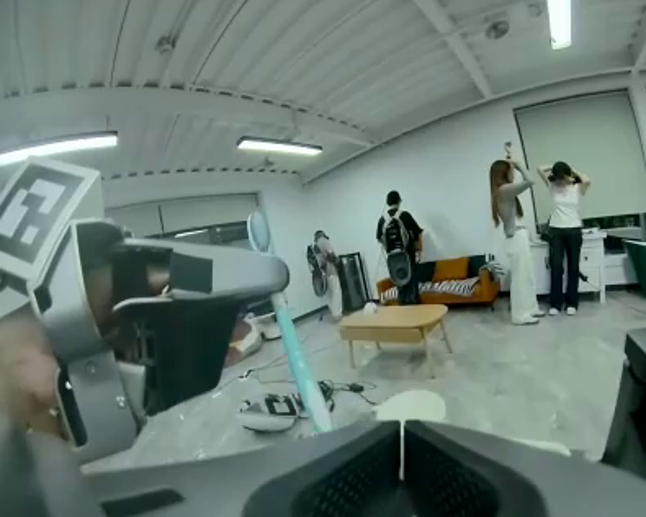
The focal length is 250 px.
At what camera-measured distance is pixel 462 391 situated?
1286mm

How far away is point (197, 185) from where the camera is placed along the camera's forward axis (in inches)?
166.62

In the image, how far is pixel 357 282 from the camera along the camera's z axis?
15.190 feet

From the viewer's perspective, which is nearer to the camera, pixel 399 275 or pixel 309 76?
pixel 309 76

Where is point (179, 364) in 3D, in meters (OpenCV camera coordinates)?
(-0.101, 0.066, 0.157)

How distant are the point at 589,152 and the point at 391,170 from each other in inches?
117.52

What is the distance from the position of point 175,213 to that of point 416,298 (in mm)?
4066

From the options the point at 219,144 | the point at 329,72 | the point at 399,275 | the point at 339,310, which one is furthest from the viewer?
the point at 339,310

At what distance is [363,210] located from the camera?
4550 millimetres

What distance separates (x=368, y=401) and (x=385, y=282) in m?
2.393

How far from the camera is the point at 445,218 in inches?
136.40

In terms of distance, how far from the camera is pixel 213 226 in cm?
450.1

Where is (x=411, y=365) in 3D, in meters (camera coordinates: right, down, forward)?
(0.725, 0.917, 1.878)

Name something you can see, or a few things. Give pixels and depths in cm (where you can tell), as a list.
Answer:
- cup (409, 404): 25.9 cm
- toothbrush (293, 359)

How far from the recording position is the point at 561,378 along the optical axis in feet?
3.105

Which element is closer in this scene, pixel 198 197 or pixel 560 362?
pixel 560 362

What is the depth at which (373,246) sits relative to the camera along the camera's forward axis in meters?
4.500

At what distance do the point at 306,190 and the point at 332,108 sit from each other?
2463mm
